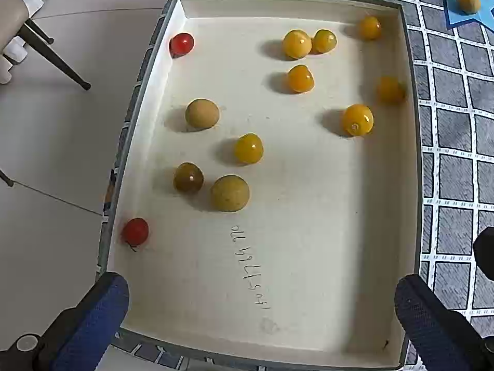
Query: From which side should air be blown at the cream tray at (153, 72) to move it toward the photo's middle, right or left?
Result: Left
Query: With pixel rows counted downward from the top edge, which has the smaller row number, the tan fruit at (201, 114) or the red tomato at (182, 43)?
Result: The red tomato
